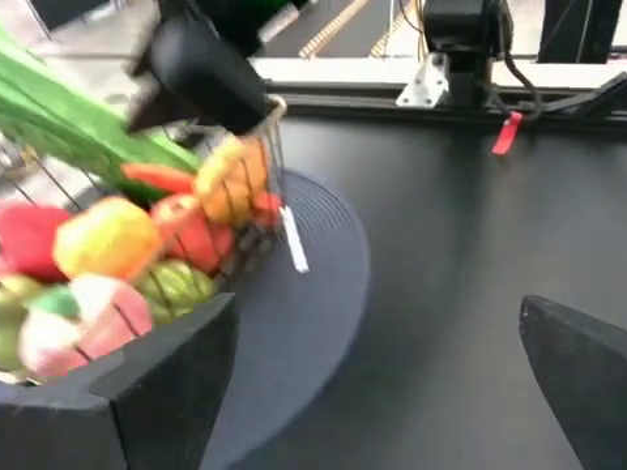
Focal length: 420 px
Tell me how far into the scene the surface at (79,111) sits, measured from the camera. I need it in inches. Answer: 15.3
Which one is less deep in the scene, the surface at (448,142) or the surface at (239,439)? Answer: surface at (239,439)
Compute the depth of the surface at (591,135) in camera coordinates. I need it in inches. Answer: 17.5
